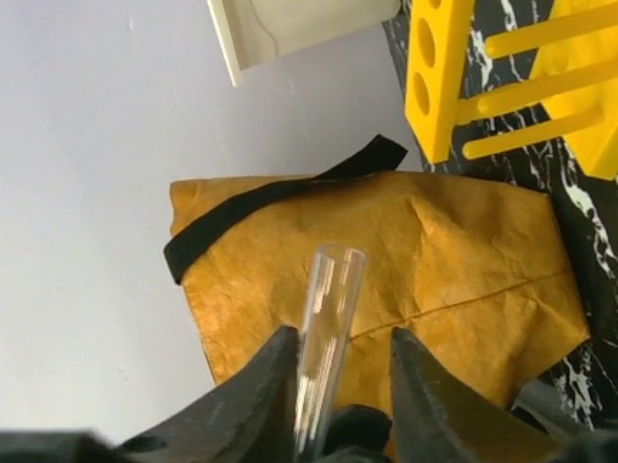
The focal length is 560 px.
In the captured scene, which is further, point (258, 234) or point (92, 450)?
point (258, 234)

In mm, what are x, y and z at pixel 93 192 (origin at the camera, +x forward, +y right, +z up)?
(677, -249, 44)

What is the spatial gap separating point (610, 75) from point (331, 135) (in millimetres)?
466

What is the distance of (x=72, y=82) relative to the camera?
0.68 meters

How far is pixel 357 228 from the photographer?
0.42 meters

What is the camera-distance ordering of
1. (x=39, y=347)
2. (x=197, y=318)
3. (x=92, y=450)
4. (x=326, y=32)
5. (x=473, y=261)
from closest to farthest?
(x=92, y=450) → (x=473, y=261) → (x=197, y=318) → (x=326, y=32) → (x=39, y=347)

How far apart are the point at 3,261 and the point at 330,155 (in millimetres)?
399

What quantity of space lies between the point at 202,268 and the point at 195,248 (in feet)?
0.06

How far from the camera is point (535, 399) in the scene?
0.48 metres

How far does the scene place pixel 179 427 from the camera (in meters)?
0.08

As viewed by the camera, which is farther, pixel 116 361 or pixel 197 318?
pixel 116 361

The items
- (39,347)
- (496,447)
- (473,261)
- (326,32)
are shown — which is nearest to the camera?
(496,447)

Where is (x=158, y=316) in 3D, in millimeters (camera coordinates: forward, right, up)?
(680, -179, -101)

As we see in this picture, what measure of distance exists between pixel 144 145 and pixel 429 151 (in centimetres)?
46.3

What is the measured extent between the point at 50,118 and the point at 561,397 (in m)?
0.61

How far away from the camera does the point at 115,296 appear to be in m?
0.68

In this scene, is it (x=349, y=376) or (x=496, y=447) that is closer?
(x=496, y=447)

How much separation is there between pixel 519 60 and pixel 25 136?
0.56 meters

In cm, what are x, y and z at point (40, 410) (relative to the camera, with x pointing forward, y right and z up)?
(67.4, -31.7, -21.3)

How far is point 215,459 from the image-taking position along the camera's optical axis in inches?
2.64

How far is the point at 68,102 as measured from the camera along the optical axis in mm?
676

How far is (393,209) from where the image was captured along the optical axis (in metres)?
0.41

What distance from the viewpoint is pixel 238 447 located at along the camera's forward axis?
0.240 feet
